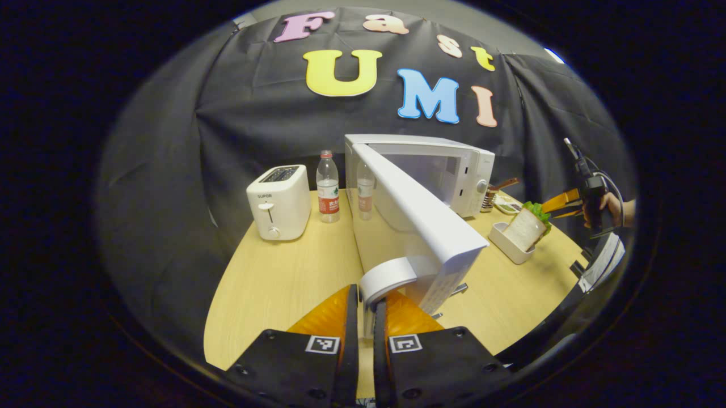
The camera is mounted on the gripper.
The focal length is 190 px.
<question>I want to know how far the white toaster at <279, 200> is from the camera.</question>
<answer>Roughly 401 mm</answer>
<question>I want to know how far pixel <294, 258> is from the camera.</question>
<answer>Roughly 406 mm</answer>
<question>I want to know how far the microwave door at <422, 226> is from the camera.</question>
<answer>Roughly 108 mm</answer>
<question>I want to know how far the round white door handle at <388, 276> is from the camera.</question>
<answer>Roughly 115 mm</answer>
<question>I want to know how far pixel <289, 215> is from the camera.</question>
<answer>Roughly 430 mm</answer>
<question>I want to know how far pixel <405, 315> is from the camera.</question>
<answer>Roughly 92 mm</answer>
